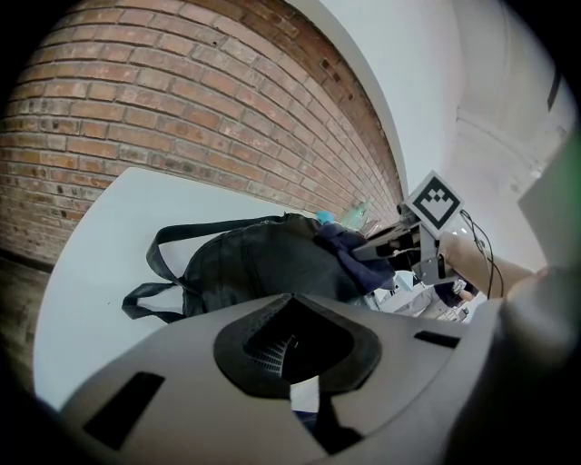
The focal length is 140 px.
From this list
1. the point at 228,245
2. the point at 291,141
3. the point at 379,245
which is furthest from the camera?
the point at 291,141

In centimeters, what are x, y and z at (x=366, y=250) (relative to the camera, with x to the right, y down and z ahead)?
(12.6, 3.3, 20.9)

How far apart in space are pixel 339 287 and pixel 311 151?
0.584m

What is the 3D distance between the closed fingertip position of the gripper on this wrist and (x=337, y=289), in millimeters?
114

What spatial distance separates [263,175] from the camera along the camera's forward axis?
1.798 ft

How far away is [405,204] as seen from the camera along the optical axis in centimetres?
18.0

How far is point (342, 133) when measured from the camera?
572 millimetres

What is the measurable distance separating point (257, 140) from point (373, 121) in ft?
2.204

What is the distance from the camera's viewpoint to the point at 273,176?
57.4 cm

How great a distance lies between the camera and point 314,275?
0.693 ft

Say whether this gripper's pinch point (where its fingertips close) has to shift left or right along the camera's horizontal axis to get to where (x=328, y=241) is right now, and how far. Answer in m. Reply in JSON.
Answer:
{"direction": "right", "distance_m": 0.062}

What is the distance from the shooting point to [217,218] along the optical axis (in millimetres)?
346

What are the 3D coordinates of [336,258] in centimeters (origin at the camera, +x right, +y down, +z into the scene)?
(8.4, 5.2, 24.0)

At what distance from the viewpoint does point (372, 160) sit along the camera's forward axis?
0.804 m

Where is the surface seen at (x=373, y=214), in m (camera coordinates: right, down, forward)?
(0.947, -0.175, 1.422)

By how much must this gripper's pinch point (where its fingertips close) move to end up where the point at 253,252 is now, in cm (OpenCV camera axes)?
(-7.3, -1.4, 12.8)

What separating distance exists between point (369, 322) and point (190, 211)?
0.400 m

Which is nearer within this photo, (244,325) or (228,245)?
(244,325)

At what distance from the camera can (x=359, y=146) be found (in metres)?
0.673

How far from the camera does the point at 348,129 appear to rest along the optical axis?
0.566m

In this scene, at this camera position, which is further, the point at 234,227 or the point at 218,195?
the point at 218,195

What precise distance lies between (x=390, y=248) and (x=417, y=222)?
5.5 cm

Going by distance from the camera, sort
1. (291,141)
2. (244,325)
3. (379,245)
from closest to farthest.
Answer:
1. (244,325)
2. (379,245)
3. (291,141)

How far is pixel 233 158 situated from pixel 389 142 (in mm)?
918

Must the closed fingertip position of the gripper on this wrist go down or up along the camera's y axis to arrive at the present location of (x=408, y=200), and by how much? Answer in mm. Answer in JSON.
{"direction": "up", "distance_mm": 93}

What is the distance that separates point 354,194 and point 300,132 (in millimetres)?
663

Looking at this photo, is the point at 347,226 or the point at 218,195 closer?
the point at 218,195
